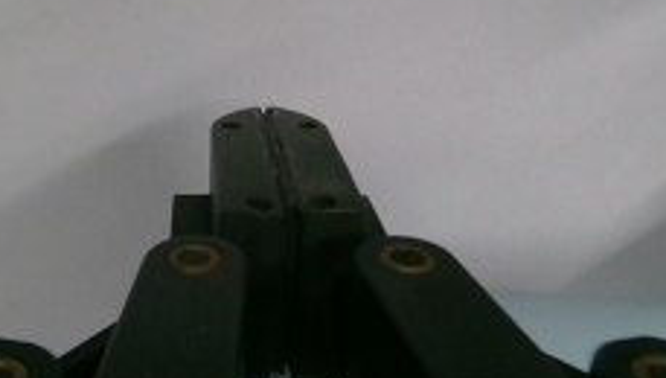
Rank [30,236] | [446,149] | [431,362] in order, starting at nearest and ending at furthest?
[431,362] → [30,236] → [446,149]

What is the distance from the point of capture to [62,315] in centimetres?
11.1

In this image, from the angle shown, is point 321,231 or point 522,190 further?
point 522,190

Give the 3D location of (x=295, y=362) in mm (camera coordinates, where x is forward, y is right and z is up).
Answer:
(81, -5, -22)

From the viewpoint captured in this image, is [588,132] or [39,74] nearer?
[39,74]

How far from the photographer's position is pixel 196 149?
0.12 meters

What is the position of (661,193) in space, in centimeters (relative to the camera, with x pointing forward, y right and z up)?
(14.7, 6.8, -0.1)

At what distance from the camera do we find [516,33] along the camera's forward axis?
0.14m

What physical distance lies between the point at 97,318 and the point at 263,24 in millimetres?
68

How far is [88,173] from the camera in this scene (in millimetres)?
116

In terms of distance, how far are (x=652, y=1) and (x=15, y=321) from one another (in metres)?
0.15

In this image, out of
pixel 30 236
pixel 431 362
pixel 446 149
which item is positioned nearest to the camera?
pixel 431 362

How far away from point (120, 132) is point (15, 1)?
3.5 cm

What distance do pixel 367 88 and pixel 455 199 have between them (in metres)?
0.03

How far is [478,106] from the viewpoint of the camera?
0.459 ft

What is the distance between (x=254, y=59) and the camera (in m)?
0.13

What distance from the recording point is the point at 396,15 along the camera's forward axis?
0.455 ft

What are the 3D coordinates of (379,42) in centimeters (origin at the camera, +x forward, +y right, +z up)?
(13.7, 0.9, 3.1)

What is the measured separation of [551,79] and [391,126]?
0.04 metres

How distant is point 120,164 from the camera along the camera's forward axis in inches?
4.66

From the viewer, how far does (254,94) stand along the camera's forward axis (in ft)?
0.42

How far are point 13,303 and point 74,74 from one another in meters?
0.05

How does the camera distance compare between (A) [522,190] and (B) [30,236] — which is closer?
(B) [30,236]
